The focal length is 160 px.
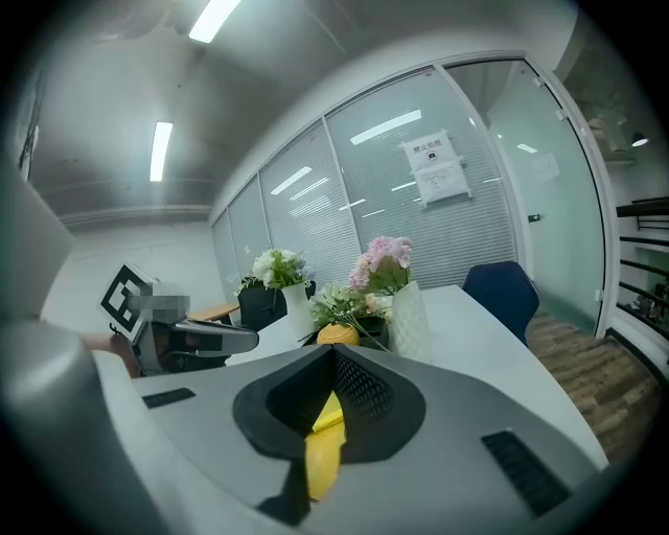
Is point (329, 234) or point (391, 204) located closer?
point (391, 204)

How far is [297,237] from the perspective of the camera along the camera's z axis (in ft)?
5.248

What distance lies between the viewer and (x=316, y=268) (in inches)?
59.62

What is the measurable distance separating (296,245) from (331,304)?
1296 mm

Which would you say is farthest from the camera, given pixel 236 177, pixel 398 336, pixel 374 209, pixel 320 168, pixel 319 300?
pixel 236 177

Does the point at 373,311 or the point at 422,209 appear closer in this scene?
the point at 373,311

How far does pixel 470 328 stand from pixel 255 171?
2597 mm

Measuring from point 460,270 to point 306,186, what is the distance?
1.479 m

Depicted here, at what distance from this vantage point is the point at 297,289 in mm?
451

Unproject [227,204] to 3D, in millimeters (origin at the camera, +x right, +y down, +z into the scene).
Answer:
(-1971, -1174, 2501)

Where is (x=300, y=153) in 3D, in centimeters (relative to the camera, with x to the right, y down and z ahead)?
(-34.5, -120.3, 143.0)

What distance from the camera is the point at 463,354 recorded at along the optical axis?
27.5cm

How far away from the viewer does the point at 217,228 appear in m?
2.953

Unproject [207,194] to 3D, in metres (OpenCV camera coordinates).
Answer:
(-3.053, -1.761, 3.032)

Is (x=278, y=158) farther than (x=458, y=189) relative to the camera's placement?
Yes

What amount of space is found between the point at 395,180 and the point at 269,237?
154.4 centimetres

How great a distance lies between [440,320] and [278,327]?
721 mm

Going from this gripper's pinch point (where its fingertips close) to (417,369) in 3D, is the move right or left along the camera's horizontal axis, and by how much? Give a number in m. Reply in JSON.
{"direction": "right", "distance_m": 0.050}

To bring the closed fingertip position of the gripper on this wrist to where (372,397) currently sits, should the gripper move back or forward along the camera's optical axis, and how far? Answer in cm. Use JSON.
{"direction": "back", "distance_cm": 4.4}

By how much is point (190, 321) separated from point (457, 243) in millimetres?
1232

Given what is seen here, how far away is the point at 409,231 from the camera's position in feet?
3.350

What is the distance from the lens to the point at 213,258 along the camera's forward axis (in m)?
3.221

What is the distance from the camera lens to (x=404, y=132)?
888 millimetres

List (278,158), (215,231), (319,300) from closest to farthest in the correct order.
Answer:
(319,300)
(278,158)
(215,231)

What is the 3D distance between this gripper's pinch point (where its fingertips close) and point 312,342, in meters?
0.359

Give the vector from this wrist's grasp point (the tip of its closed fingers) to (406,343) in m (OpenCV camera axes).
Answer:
(0.145, 0.091, 0.161)

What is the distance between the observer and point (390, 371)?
66mm
